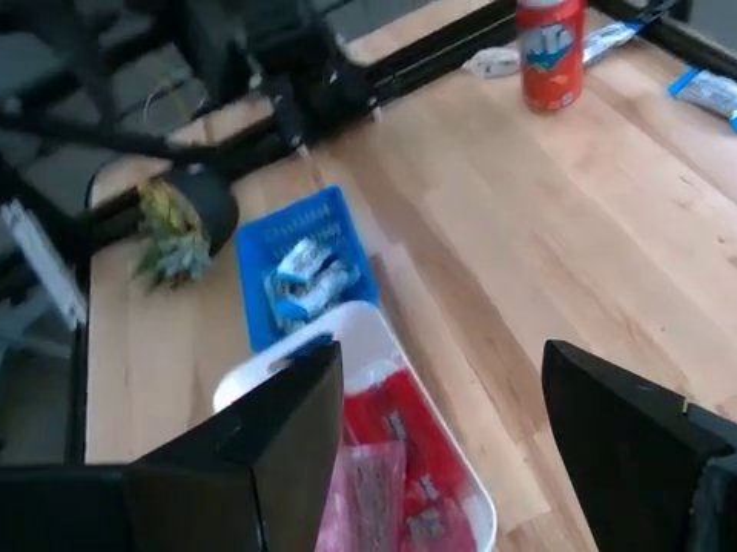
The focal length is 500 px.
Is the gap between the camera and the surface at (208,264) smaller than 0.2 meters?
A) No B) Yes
A
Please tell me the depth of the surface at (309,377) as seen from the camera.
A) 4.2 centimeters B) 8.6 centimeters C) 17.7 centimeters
B
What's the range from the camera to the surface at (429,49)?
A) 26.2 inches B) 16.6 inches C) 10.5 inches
A
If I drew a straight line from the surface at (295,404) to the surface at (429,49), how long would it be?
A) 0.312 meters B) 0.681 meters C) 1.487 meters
B
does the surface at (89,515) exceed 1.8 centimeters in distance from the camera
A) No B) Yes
B
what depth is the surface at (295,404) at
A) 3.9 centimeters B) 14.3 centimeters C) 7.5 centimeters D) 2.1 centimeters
C
